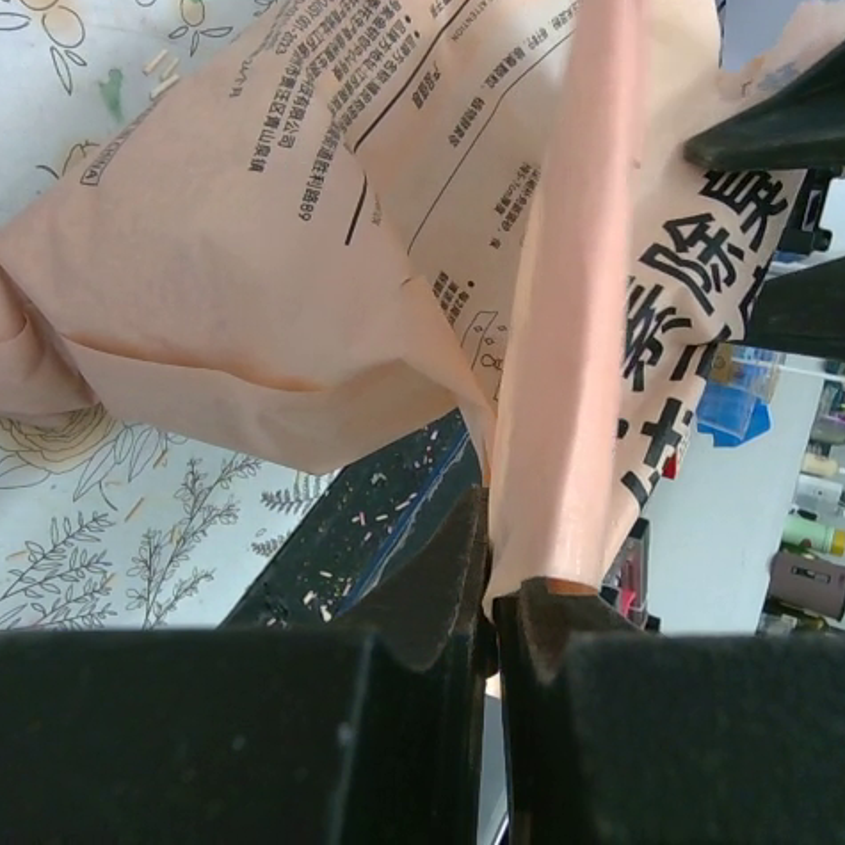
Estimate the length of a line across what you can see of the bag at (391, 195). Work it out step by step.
True size ≈ 14.3 cm
Edges: (147, 108), (742, 320)
Apparent size = √((742 - 147)² + (320 - 108)²) = 632 px
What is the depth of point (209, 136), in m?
0.145
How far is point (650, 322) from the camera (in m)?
0.160
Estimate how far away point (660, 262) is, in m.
0.163
